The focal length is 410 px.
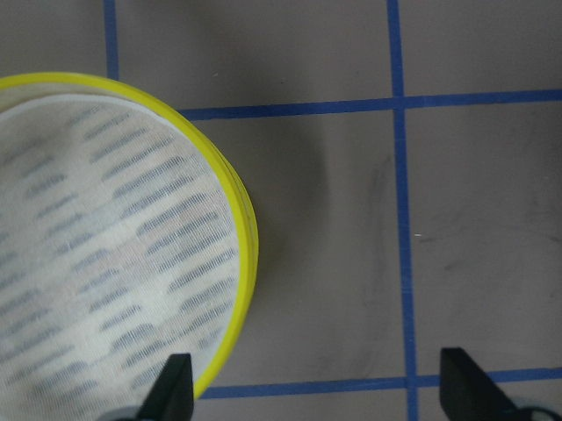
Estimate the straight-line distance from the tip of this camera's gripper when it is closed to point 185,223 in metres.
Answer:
0.130

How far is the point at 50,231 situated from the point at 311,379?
0.230 metres

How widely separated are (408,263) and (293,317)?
10.7cm

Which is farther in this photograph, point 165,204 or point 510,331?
point 510,331

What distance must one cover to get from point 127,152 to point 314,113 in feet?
0.523

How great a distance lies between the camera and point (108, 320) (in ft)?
0.833

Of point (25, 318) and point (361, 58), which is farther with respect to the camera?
point (361, 58)

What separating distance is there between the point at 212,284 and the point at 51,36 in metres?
0.263

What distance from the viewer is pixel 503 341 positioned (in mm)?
343

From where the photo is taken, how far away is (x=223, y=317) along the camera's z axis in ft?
0.824

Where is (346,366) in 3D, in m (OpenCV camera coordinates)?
(0.050, 0.133, 0.341)

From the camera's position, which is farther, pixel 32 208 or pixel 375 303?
pixel 375 303

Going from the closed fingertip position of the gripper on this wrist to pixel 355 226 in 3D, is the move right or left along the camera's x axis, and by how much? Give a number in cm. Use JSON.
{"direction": "right", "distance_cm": 4.7}

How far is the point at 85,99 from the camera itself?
0.814ft

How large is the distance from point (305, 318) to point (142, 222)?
0.527 feet

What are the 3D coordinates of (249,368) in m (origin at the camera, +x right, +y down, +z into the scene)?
(-0.031, 0.135, 0.340)

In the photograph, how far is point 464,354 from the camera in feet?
0.455

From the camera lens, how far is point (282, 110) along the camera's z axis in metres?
0.344

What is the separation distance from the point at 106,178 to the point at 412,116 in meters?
0.245

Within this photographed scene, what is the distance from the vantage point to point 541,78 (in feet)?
1.136

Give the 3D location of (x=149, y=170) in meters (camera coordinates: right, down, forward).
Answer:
(-0.086, -0.023, 0.254)

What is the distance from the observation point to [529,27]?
34.7 centimetres

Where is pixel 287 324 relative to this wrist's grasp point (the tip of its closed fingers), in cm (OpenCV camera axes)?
(-1.0, 3.9, 18.1)

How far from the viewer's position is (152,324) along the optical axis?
9.99 inches

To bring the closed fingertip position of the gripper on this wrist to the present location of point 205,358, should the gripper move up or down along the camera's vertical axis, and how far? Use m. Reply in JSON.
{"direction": "down", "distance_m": 0.032}
